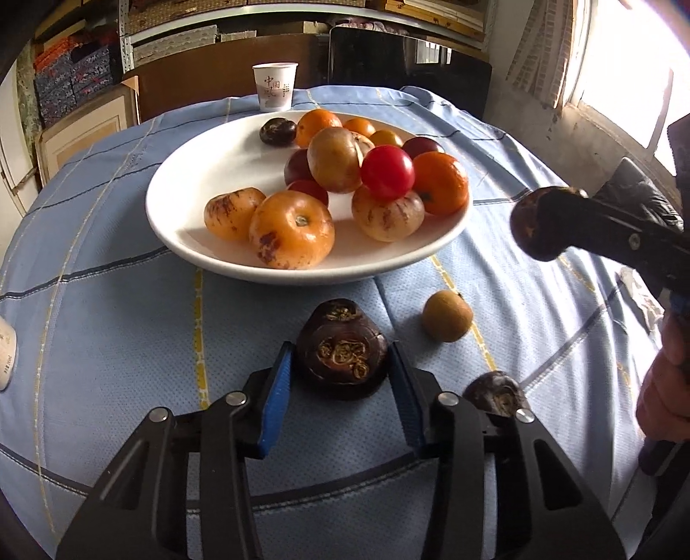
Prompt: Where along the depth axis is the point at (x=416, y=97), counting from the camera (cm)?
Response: ~49.3 centimeters

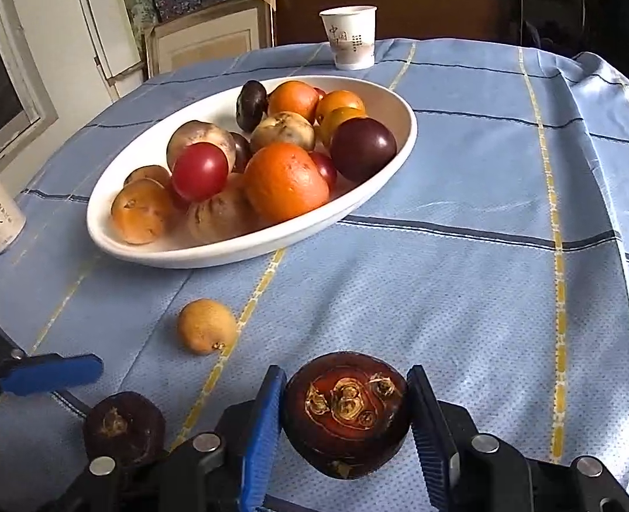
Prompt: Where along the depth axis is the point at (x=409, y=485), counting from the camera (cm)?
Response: ~11.3 centimeters

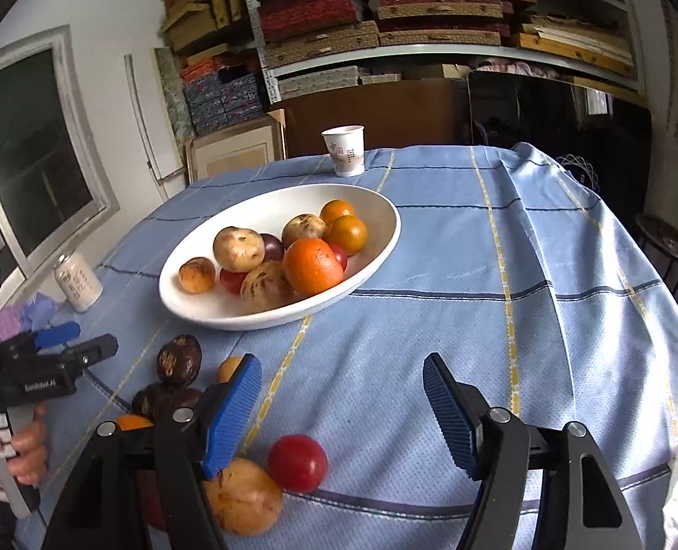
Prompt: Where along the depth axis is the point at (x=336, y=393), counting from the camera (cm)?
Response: ~17.4 centimeters

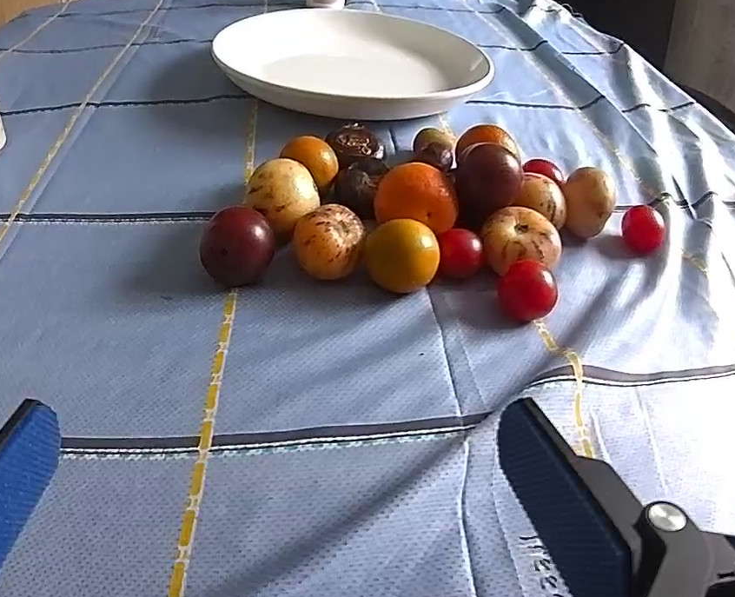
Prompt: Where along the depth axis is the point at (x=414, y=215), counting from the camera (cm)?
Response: ~28.8 centimeters

